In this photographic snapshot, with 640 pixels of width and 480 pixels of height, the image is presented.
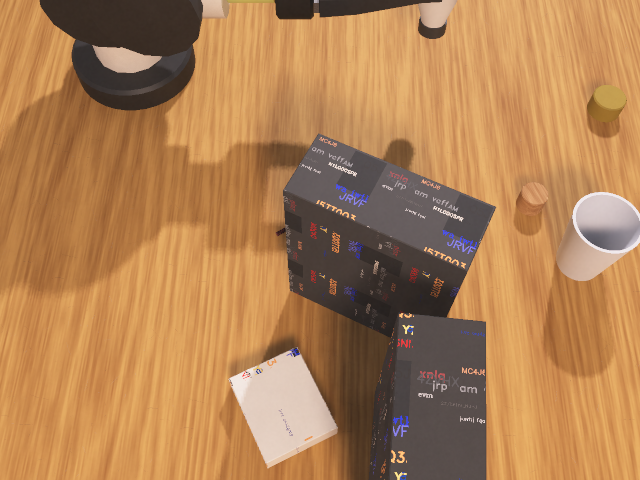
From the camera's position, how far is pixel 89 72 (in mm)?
806

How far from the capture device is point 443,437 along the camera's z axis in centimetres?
44.7

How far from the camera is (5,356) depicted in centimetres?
68.2

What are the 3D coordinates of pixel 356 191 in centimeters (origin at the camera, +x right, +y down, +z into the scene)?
(2.9, -3.8, 54.4)

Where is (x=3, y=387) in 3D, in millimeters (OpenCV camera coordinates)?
(-304, 142, 668)

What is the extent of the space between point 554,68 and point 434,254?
0.457 m

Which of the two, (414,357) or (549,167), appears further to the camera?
(549,167)

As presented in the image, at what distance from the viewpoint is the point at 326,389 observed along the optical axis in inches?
26.39

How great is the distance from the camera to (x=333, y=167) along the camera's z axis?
55.5 cm

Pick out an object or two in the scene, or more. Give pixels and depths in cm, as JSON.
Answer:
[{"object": "cup", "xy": [601, 229], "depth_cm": 71.6}]

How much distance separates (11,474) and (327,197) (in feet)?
1.270

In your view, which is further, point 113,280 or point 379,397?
point 113,280

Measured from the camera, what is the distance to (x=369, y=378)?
676 millimetres

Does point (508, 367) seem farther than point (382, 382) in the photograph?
Yes

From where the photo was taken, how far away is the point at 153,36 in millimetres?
699

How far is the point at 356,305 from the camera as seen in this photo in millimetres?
667

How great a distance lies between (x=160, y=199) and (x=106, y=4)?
209 millimetres

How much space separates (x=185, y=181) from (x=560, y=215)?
417 mm
